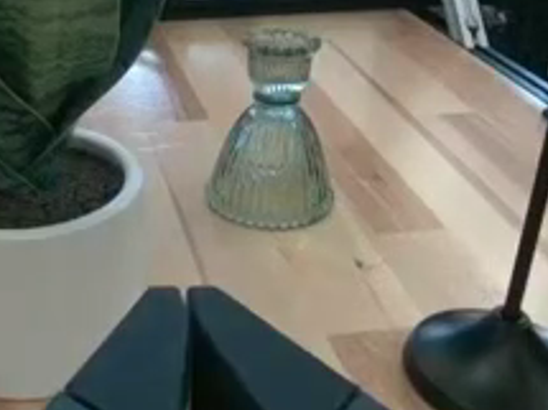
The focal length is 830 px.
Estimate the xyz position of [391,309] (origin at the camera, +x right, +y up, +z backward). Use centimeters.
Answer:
(5.2, -4.8, -39.9)

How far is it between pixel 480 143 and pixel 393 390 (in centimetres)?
25.2

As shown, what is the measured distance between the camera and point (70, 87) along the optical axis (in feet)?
0.925

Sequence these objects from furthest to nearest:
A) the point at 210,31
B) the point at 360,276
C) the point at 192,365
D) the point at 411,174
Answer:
the point at 210,31 → the point at 411,174 → the point at 360,276 → the point at 192,365

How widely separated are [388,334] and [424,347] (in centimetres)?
2.6

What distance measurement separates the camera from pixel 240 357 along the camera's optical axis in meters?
0.084

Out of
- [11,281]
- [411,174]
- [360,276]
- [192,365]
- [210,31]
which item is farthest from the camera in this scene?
[210,31]

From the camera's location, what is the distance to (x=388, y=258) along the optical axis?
1.428 ft

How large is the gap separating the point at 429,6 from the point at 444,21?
3.9 cm

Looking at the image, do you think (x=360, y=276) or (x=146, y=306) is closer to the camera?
(x=146, y=306)

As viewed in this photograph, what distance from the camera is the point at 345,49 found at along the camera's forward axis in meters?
0.708

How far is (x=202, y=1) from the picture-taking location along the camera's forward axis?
762 millimetres

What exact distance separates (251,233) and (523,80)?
0.319 metres

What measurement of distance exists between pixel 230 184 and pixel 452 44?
1.146 feet

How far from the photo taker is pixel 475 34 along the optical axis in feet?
2.415

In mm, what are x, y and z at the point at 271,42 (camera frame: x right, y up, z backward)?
(-3, 85, -435)

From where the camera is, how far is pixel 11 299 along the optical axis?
294 millimetres

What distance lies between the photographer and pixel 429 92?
0.631 metres

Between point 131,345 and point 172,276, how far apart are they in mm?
323

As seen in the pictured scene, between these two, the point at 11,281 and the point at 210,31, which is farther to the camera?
the point at 210,31

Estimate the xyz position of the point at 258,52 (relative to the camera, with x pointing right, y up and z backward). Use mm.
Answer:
(-9, 79, -434)

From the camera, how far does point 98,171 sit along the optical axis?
13.34 inches

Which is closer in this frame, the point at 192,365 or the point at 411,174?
the point at 192,365
